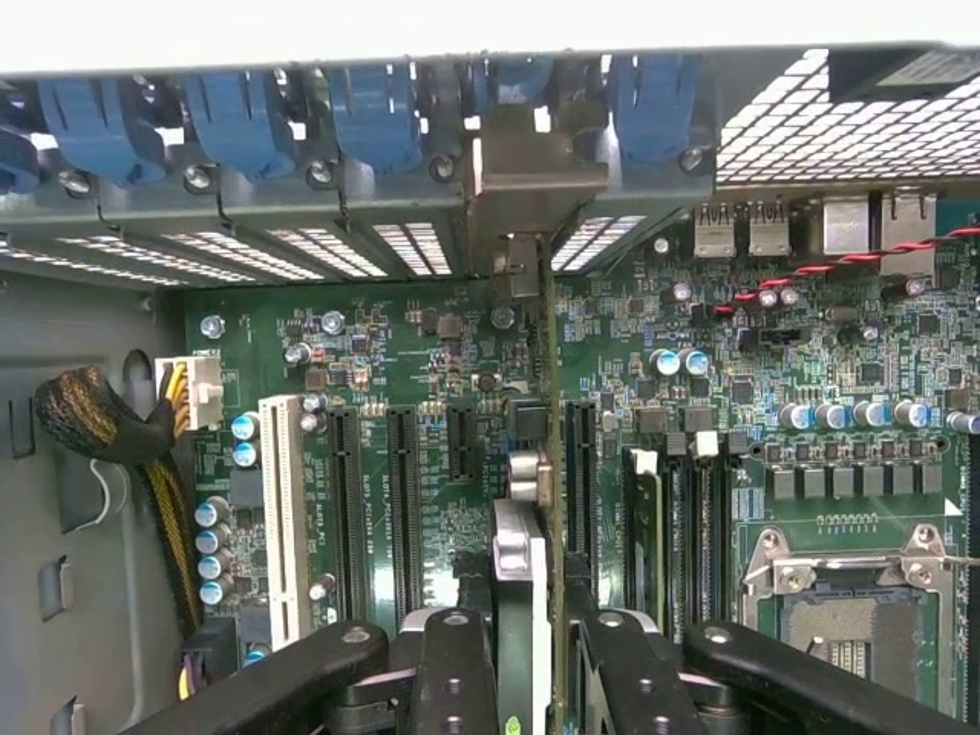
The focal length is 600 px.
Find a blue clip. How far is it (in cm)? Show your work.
Pixel: (368, 115)
Opposite edges: (336, 124), (412, 114)
Span in the image = √((412 − 336)² + (124 − 114)²) = 77 px
Physical span ≈ 1.1 cm
Distance from the camera = focal length × physical span ÷ span in the image = 600 × 1.1 ÷ 77 = 8.6 cm
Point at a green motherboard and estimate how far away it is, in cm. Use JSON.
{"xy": [444, 383], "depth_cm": 21.1}
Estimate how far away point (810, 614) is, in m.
0.21
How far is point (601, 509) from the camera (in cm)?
21.3
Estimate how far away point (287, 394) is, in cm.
21.0
